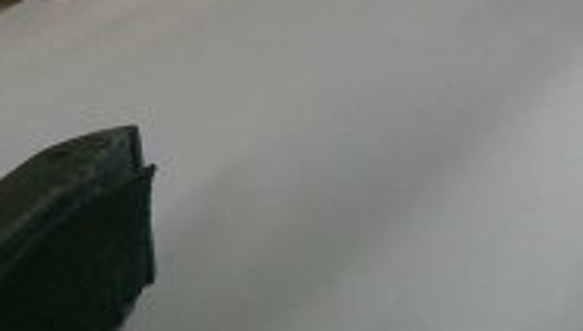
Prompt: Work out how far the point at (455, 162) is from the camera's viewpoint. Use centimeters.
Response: Roughly 16 cm.

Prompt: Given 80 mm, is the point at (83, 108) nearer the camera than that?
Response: No.

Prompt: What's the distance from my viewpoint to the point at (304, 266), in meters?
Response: It's 0.15 m away.

